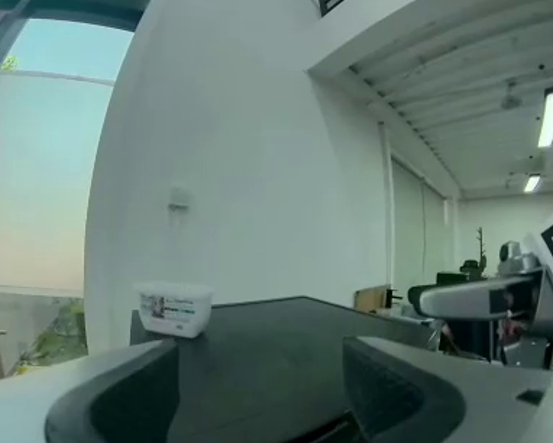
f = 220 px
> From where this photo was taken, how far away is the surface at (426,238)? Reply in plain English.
Looks like 338 cm.
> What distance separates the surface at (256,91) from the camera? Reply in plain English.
It's about 123 cm away.
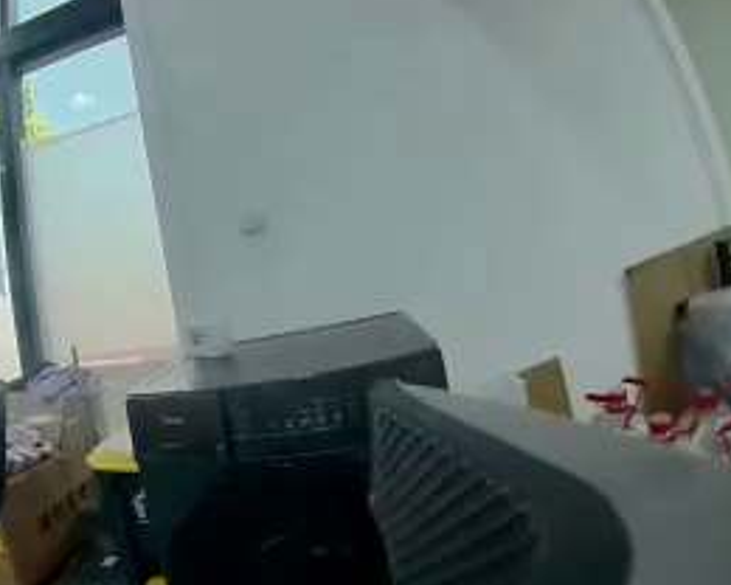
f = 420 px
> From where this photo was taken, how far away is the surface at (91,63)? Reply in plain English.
Looks like 180 cm.
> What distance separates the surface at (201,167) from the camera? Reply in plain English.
It's about 155 cm away.
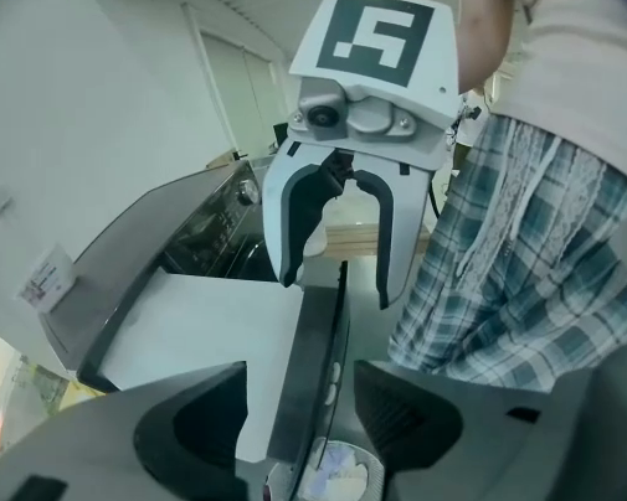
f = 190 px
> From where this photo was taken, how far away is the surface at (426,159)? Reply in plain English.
Looks like 11 cm.
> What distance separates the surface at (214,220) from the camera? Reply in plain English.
It's about 35 cm away.
